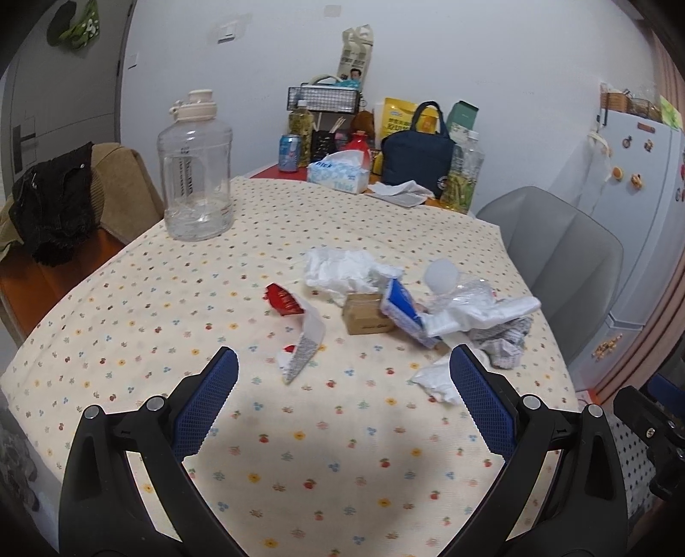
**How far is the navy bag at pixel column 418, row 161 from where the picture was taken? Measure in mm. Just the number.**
682

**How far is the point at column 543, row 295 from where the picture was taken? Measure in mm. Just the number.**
540

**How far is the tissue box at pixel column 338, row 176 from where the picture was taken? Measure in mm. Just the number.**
602

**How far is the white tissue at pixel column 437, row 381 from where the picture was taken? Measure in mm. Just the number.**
202

